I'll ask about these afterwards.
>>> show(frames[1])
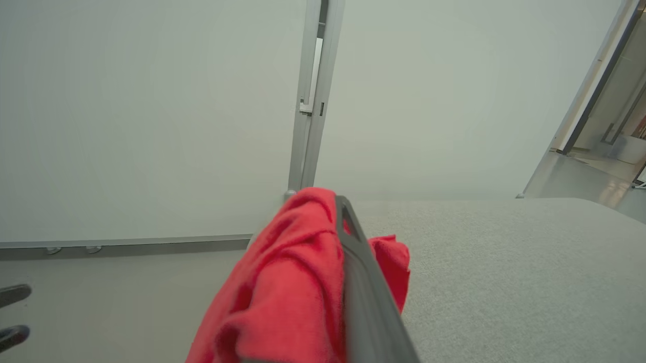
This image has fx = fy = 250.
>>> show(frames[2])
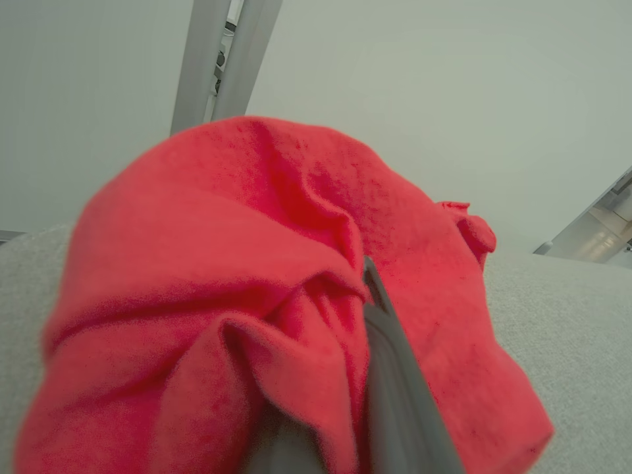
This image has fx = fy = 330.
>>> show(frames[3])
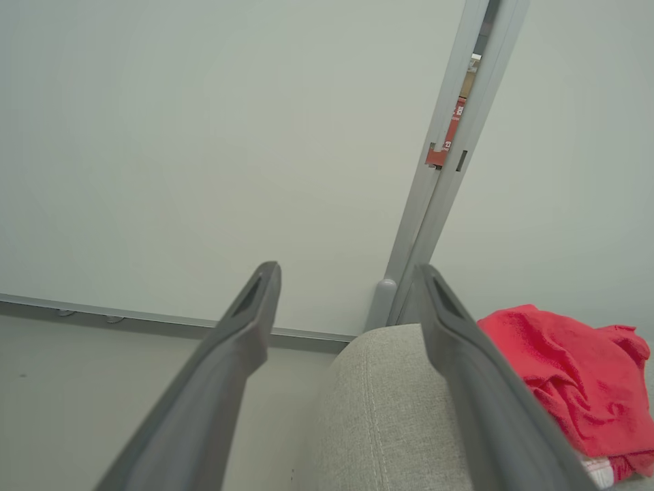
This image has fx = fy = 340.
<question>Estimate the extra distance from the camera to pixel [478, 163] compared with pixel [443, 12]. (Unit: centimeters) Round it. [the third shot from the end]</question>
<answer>Roughly 25 centimeters</answer>
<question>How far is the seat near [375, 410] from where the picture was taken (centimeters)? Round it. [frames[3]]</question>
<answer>Roughly 28 centimeters</answer>
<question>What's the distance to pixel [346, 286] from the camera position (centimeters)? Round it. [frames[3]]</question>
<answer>Roughly 65 centimeters</answer>
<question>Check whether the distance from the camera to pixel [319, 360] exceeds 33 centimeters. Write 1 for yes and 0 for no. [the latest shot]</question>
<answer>1</answer>
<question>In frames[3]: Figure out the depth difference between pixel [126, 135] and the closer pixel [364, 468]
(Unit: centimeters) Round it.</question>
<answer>Roughly 28 centimeters</answer>
